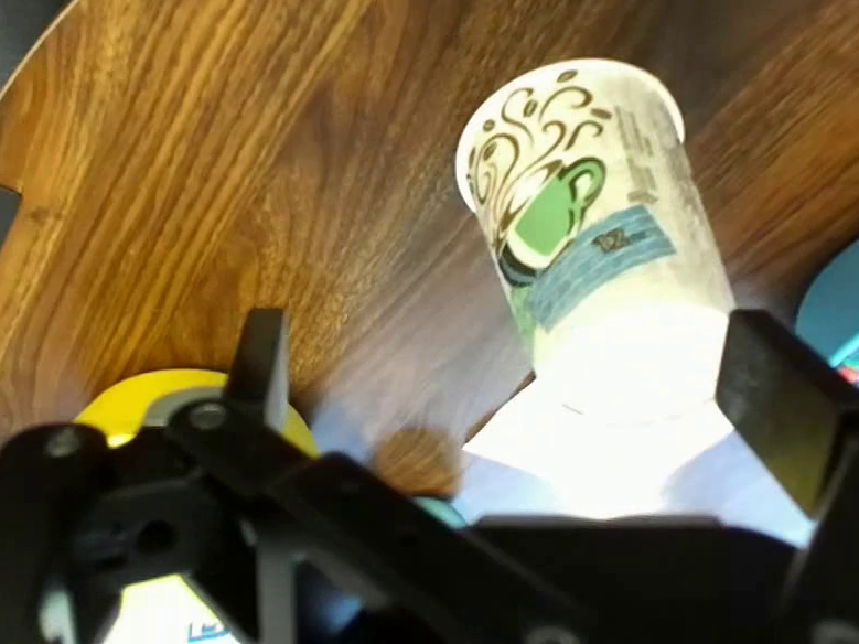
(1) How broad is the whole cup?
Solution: 6.8 cm
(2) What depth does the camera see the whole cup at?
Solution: 26.0 cm
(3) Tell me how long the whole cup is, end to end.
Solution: 13.1 cm
